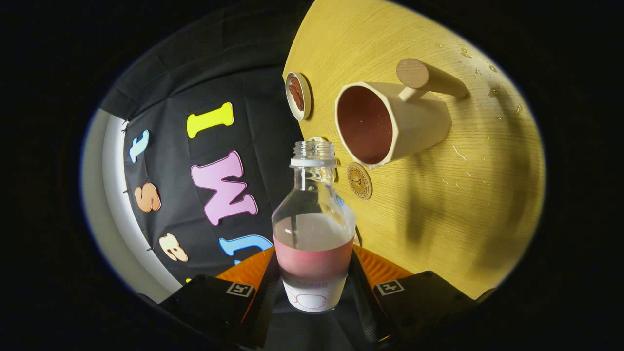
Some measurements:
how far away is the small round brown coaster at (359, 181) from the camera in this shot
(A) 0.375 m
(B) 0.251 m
A
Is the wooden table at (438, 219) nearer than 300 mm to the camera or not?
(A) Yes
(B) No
A
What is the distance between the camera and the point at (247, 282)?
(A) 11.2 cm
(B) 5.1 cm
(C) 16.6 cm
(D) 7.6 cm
D
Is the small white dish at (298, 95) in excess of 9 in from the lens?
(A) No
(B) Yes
B
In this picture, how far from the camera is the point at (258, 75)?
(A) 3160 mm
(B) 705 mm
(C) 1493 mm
B
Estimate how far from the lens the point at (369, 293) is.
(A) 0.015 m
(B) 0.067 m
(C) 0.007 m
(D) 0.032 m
B
